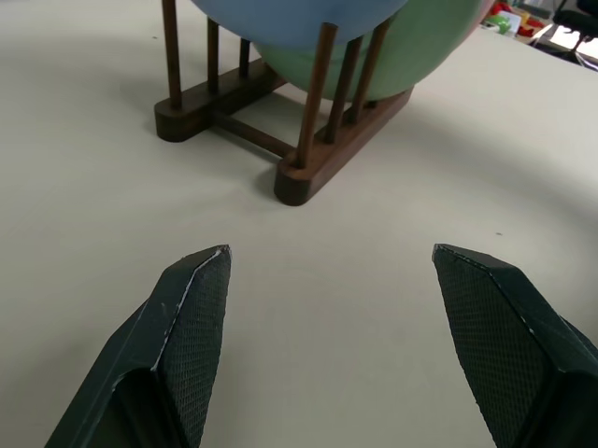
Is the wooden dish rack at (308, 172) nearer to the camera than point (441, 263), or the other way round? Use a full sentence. In this photo, of point (441, 263) and the wooden dish rack at (308, 172), the one closer to the camera is point (441, 263).
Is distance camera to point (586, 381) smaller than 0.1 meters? Yes.
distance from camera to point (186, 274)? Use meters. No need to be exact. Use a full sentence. The camera is separated from point (186, 274) by 0.08 meters.
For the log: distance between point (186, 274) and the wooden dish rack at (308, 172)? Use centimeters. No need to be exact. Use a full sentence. A straight line from point (186, 274) to the wooden dish rack at (308, 172) would be 15 centimeters long.
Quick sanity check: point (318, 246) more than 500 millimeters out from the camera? No.
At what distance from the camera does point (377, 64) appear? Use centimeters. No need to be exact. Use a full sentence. The distance from the camera to point (377, 64) is 25 centimeters.
